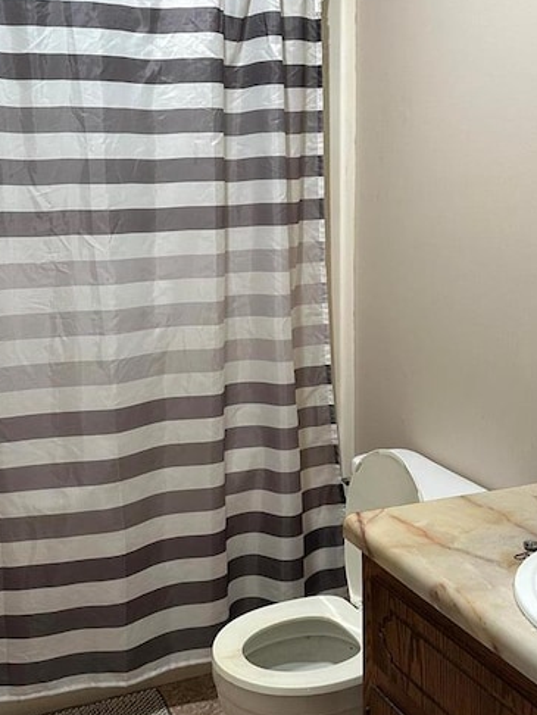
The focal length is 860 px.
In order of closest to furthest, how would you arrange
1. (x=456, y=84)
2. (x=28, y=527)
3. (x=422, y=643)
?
(x=422, y=643)
(x=456, y=84)
(x=28, y=527)

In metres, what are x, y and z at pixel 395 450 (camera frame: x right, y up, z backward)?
(0.31, -0.23, -2.16)

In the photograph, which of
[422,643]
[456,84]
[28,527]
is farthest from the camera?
[28,527]

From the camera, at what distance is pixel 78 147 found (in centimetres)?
215

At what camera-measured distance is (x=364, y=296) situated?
2.41 metres

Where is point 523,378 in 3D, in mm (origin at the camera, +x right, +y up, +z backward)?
(530, -42, -1819)

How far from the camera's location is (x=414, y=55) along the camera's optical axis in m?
2.07

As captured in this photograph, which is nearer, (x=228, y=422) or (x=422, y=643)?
(x=422, y=643)

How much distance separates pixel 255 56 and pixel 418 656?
1580 mm

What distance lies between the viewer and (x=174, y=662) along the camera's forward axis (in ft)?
8.23

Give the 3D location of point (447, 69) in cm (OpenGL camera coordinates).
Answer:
(41, 66, -195)

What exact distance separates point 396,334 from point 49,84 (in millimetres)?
1092

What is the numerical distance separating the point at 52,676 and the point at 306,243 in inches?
54.1

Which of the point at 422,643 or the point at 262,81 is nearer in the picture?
the point at 422,643

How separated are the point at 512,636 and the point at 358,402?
1402 millimetres

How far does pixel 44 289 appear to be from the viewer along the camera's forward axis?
7.17 ft

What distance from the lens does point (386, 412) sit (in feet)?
7.75

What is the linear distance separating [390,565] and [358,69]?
1456 mm

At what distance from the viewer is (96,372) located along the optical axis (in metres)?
2.27

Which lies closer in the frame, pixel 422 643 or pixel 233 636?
pixel 422 643

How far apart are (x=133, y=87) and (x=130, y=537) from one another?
47.4 inches

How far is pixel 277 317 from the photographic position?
2.40 m

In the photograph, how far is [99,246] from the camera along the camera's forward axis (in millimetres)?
2212
